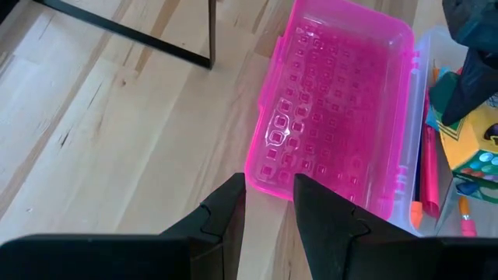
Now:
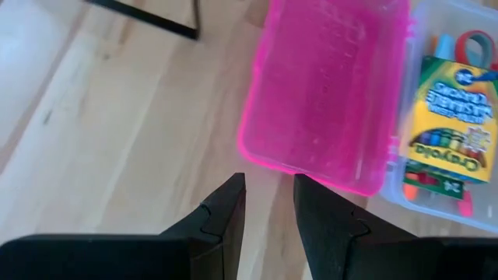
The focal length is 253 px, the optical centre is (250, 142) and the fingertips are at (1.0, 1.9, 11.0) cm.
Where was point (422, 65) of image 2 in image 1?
[427, 97]
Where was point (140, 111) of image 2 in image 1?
[153, 135]
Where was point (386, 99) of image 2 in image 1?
[393, 129]
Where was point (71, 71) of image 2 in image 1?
[89, 95]
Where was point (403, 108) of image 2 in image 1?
[410, 138]
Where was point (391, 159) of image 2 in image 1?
[399, 188]
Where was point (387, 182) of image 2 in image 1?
[396, 211]
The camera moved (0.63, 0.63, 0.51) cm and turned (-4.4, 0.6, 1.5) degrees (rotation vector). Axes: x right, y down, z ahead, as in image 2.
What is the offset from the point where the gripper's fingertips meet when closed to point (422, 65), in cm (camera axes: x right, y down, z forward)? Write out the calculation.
Same point in image 1: (427, 97)
Lens distortion: small
With the camera's turn undone = (427, 97) rotated by (4.4, -0.6, -1.5) degrees = (425, 72)
Shift in y = 72 − 65 = 7 px, too small to triangulate
Depth by eye ≈ 23.0 cm
Right of the camera ≈ 15.9 cm
Down from the camera ≈ -7.1 cm
From the fingertips = (right, down, depth) − fingertips = (15.9, -7.1, 23.0) − (1.0, 1.9, 11.0) = (14.9, -9.0, 12.0) cm
If I closed now, would that point be between the fingertips? no
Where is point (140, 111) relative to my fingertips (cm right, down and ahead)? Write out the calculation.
Same point in image 1: (153, 135)
Lens distortion: small
With the camera's turn undone = (153, 135) rotated by (4.4, -0.6, -1.5) degrees = (149, 118)
Shift in x = 149 − 140 = 9 px, too small to triangulate
Depth by eye ≈ 22.7 cm
Right of the camera = (x − centre x) × depth / focal length = (140 − 250) × 22.7 / 253 = -9.9 cm
Down from the camera = (y − centre y) × depth / focal length = (111 − 142) × 22.7 / 253 = -2.8 cm
From the fingertips = (right, down, depth) − fingertips = (-9.9, -2.8, 22.7) − (1.0, 1.9, 11.0) = (-10.9, -4.7, 11.7) cm
If I closed now, would that point be between the fingertips? no
